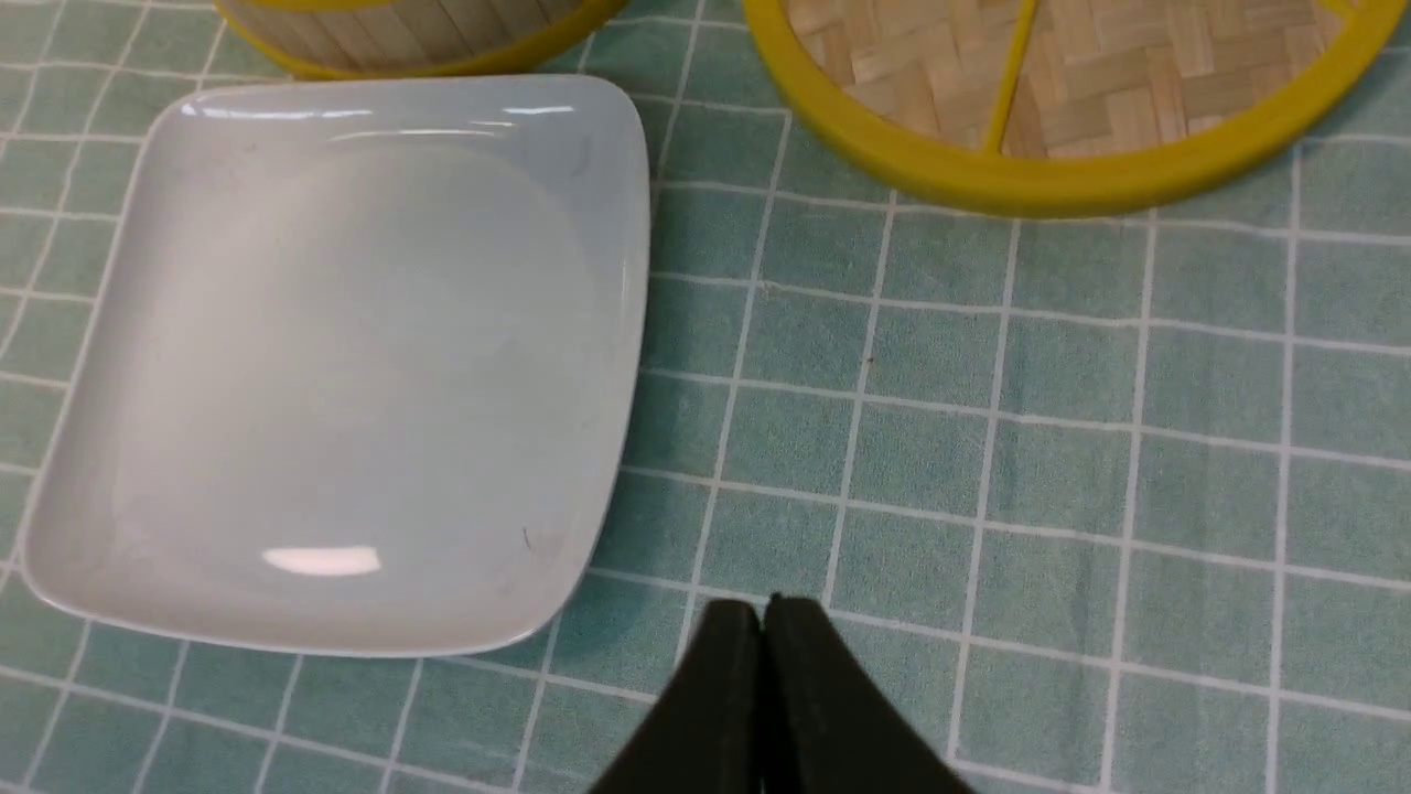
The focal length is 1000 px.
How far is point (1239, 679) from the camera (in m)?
0.313
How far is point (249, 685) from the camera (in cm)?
38.0
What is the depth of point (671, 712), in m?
0.088
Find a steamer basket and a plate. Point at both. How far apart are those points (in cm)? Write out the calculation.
Steamer basket: pixel (335, 40), depth ≈ 42.0 cm
Plate: pixel (325, 489), depth ≈ 39.6 cm
Offset across the image ≈ 18.6 cm
Depth offset = 42.0 - 39.6 = 2.4 cm
Straight-line distance = sqrt(offset across the image^2 + depth offset^2) = sqrt(18.6^2 + 2.4^2) = 18.8 cm
